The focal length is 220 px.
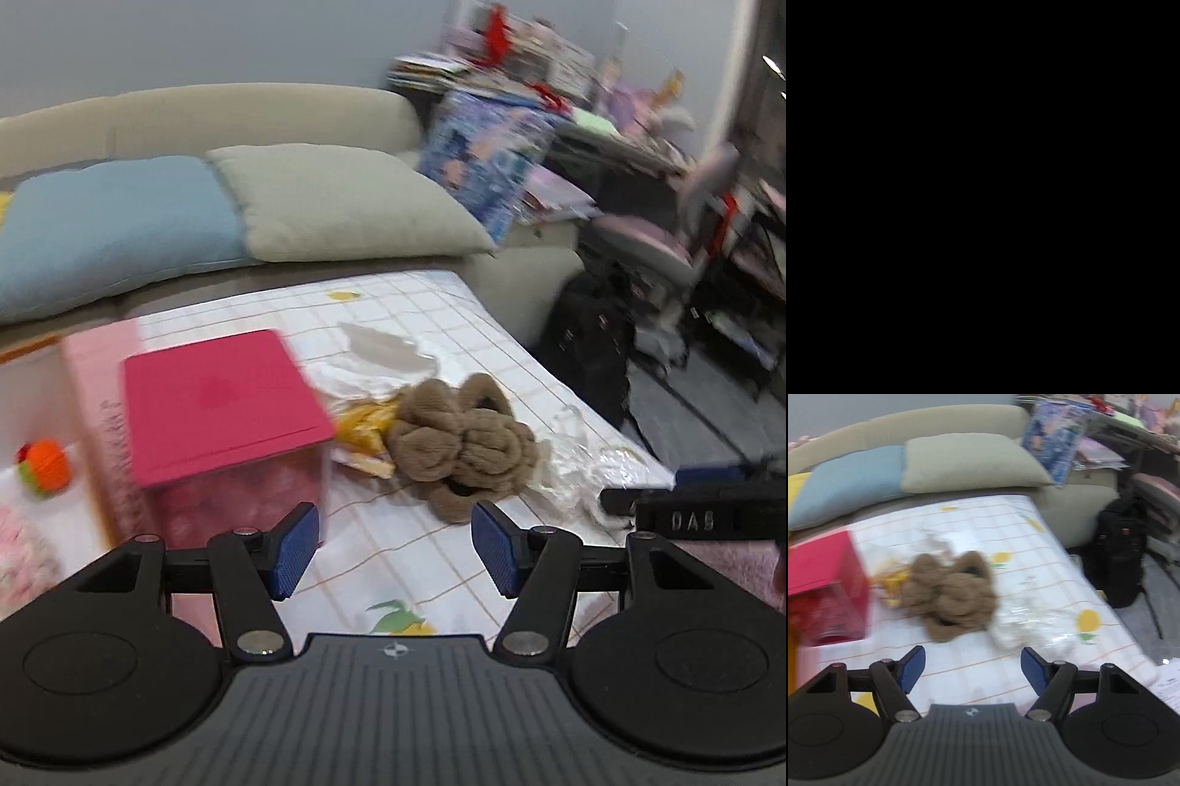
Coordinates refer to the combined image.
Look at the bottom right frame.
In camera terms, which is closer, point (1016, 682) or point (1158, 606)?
point (1016, 682)

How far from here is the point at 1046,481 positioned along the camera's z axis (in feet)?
2.05

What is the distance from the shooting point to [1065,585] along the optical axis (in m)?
0.37

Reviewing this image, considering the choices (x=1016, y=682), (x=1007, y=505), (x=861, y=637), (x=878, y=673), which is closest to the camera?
(x=878, y=673)

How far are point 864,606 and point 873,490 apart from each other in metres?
0.41

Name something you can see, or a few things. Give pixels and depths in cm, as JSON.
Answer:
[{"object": "black backpack", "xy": [1119, 557], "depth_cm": 70.5}]

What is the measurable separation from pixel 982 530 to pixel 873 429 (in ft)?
3.43

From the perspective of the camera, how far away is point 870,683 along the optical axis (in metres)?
0.07

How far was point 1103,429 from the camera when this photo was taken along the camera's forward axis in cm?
83.5

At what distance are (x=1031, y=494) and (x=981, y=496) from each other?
17.6 centimetres

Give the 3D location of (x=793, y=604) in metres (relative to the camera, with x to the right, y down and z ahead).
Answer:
(-0.247, 0.016, 0.215)

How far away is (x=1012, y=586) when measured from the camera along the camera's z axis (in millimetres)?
367

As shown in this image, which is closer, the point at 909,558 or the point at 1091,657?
the point at 1091,657

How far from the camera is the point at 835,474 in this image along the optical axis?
55.1cm

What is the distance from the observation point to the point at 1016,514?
20.84 inches

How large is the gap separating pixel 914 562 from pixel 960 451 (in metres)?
0.51

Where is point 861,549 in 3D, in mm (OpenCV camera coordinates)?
(-263, -89, 432)

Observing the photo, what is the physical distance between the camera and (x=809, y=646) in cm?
27.5
